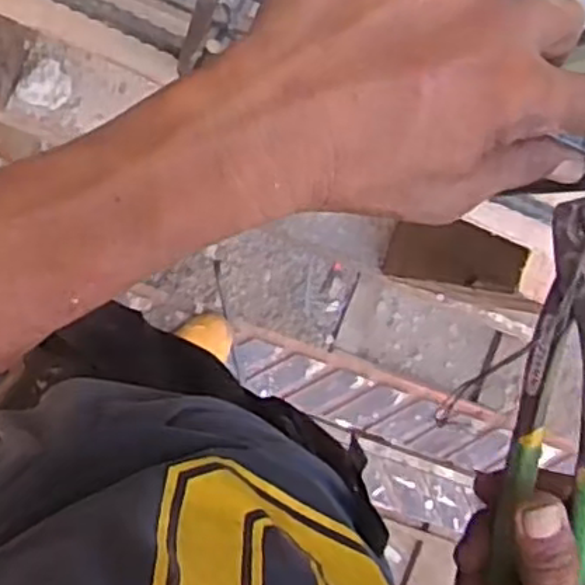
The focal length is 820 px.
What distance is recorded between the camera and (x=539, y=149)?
304mm

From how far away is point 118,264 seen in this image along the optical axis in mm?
275

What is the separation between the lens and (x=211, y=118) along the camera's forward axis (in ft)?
0.851

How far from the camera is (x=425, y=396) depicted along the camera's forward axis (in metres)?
1.537

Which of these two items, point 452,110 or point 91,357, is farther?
point 91,357

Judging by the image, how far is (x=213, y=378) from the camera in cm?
66.4

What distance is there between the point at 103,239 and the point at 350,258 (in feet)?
1.619

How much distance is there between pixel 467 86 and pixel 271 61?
0.205ft

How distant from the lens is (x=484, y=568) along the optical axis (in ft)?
1.297

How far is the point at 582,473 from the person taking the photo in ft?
1.126

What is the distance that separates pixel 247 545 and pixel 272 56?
9.68 inches

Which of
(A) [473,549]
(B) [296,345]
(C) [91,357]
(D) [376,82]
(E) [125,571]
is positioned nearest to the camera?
(D) [376,82]

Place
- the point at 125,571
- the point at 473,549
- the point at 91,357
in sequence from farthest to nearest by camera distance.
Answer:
the point at 91,357
the point at 473,549
the point at 125,571

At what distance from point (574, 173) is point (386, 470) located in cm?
128.8

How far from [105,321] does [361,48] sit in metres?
0.496

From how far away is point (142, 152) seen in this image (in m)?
0.264

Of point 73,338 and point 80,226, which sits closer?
point 80,226

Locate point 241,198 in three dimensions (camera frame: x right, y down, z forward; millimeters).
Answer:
(-17, -31, 267)

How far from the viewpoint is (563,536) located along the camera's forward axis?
33.8 centimetres

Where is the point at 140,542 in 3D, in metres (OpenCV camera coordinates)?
(-0.065, 0.105, 0.355)

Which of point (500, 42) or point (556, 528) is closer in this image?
point (500, 42)

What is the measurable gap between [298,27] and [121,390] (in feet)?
1.081

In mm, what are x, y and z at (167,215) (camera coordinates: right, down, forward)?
(-41, -26, 268)
